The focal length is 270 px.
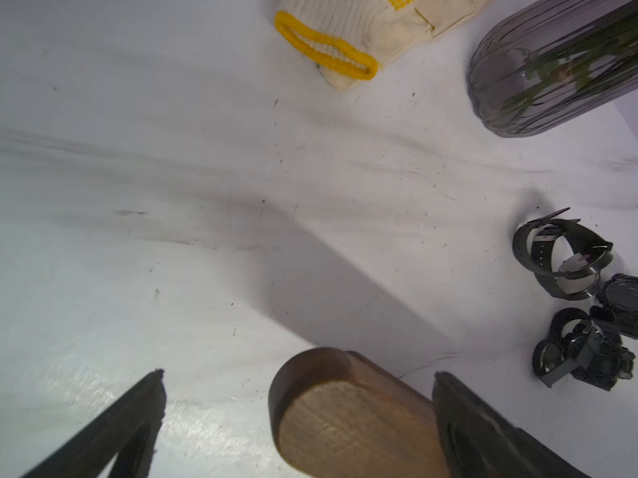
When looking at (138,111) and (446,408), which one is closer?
(446,408)

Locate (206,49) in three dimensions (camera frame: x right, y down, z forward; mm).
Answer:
(-74, -117, 171)

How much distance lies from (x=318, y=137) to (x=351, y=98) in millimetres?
44

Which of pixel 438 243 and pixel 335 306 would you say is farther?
pixel 438 243

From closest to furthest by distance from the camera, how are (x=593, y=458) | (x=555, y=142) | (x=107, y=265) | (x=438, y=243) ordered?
(x=107, y=265)
(x=438, y=243)
(x=555, y=142)
(x=593, y=458)

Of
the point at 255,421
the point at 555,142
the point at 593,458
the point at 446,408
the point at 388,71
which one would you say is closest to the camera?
the point at 446,408

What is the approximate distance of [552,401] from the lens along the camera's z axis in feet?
1.075

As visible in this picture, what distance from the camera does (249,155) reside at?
183 millimetres

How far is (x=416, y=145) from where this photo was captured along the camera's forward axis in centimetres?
24.4

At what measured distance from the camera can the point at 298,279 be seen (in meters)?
0.198

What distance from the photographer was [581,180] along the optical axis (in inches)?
13.89

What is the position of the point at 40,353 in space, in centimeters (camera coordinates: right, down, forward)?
(-15.1, 5.8, 13.6)

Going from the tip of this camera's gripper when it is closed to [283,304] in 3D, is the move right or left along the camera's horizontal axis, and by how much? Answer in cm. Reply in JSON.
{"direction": "left", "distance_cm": 2.0}

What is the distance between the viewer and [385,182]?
23.0 centimetres

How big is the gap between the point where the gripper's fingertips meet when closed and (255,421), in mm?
119

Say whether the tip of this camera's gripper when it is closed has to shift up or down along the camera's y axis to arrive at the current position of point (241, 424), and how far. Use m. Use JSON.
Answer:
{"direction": "down", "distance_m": 0.068}

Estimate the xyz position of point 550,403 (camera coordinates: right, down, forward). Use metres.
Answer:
(0.262, 0.175, 0.326)

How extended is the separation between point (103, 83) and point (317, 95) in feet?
0.450

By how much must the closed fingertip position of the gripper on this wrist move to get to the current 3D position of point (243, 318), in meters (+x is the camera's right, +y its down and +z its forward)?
(-0.046, 0.002, 0.085)

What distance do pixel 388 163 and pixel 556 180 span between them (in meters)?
0.238

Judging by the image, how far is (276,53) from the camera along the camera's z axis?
19.1cm

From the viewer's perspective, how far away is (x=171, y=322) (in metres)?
0.163

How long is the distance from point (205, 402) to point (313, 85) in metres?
0.222

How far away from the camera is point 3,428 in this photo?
130mm

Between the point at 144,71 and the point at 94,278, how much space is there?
0.393 feet

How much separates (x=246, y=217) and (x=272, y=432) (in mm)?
118

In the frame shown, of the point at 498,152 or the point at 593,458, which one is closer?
the point at 498,152
